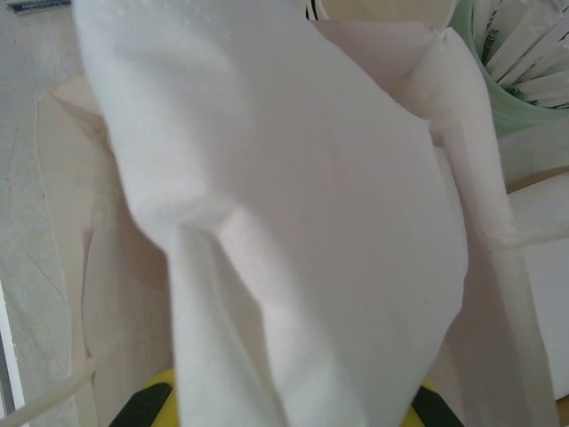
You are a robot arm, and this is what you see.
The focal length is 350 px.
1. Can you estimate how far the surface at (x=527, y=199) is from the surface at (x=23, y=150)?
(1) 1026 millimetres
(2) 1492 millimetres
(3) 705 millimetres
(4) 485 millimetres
(4)
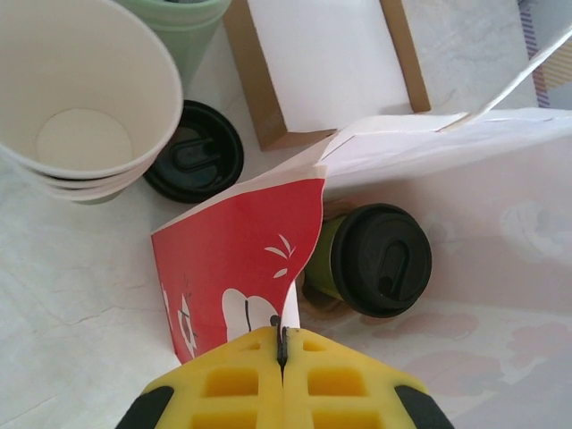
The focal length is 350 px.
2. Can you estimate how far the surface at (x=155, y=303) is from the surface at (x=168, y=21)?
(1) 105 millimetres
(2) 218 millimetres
(2)
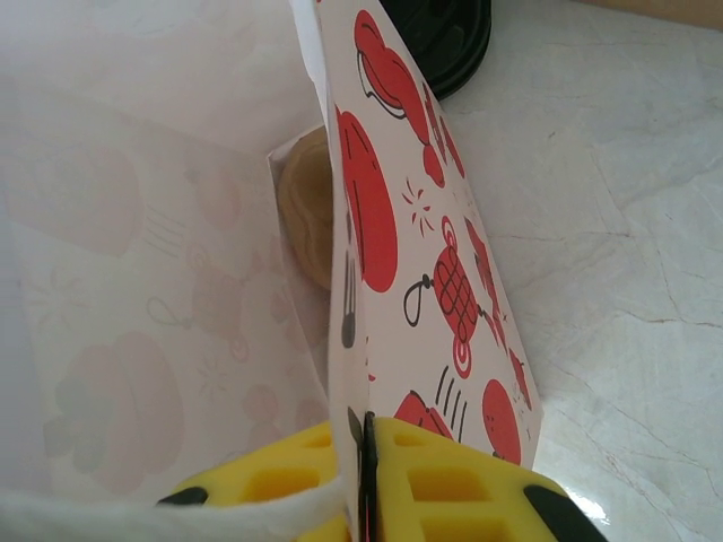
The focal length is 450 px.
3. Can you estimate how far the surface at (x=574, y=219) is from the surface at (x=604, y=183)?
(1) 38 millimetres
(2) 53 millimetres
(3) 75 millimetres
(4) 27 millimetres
(4)
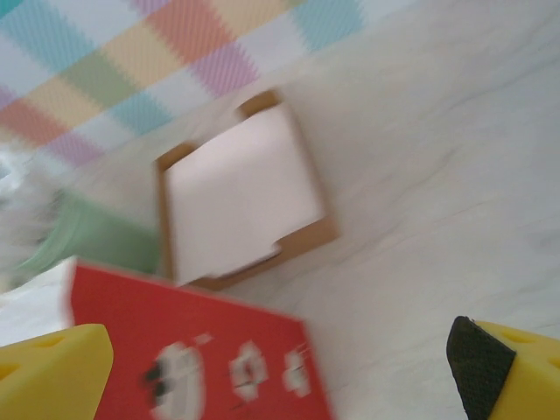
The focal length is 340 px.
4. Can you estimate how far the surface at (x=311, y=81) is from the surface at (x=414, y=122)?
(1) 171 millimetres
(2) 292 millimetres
(1)
